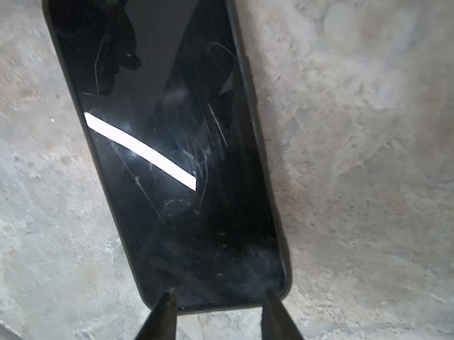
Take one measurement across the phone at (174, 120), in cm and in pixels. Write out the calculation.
Physical size ≈ 7.7 cm
Opposite edges: (86, 140), (256, 102)
Apparent size = √((256 − 86)² + (140 − 102)²) = 174 px
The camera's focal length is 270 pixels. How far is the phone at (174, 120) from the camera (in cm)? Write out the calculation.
Distance = focal length × physical size / apparent size = 270 × 7.7 / 174 = 11.9 cm
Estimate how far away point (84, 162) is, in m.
0.134
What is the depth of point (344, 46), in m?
0.104
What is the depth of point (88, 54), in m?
0.112
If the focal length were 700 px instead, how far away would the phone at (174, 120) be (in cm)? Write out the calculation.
Distance = focal length × physical size / apparent size = 700 × 7.7 / 174 = 31.0 cm
